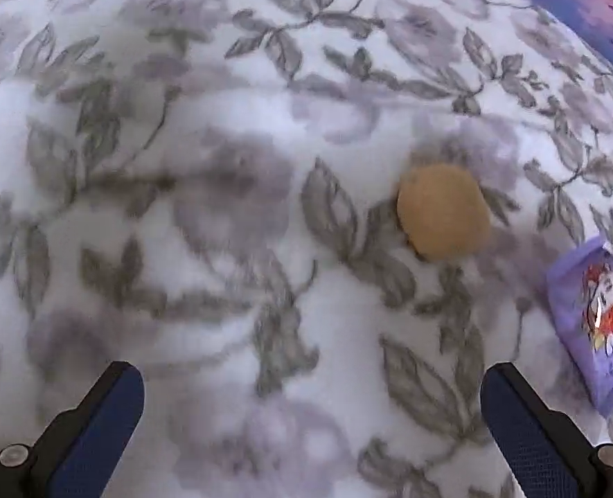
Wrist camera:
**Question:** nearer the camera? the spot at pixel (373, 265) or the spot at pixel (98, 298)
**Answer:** The spot at pixel (98, 298)

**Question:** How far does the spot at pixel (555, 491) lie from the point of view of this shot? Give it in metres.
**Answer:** 0.066 m

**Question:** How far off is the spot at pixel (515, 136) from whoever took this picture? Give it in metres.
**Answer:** 0.232 m

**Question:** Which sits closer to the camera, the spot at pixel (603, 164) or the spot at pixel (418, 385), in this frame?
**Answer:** The spot at pixel (418, 385)

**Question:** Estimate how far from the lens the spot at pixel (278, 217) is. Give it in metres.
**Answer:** 0.199 m

